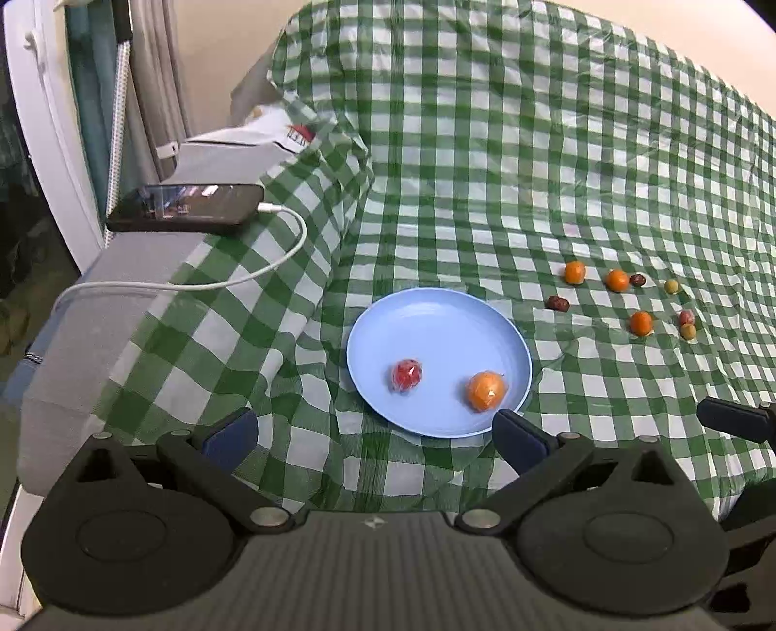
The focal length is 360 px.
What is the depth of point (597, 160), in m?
0.555
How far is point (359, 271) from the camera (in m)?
0.490
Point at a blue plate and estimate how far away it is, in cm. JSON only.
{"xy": [456, 336], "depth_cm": 41.2}
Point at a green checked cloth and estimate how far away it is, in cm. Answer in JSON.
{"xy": [489, 145], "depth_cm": 57.5}
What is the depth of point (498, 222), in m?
0.593
